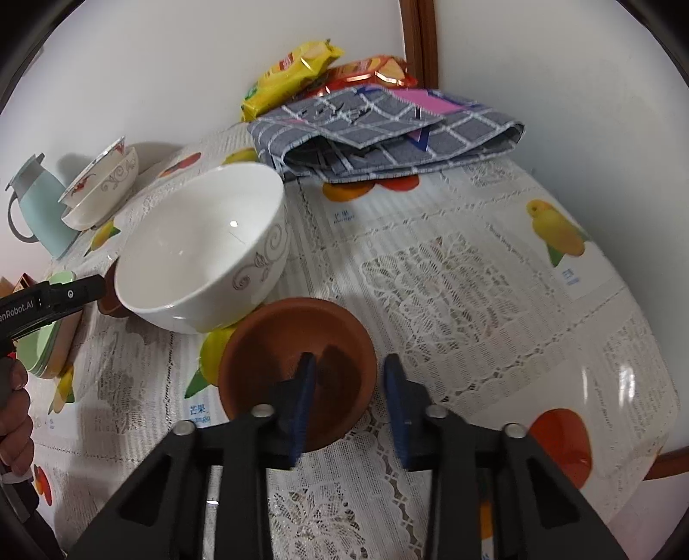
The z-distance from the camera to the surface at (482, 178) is 203 millimetres.
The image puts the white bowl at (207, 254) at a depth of 188 millimetres.
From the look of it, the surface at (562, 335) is 115 millimetres from the camera.
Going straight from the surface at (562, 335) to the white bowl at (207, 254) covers 252 millimetres.
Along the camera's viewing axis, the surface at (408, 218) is 186 millimetres out.
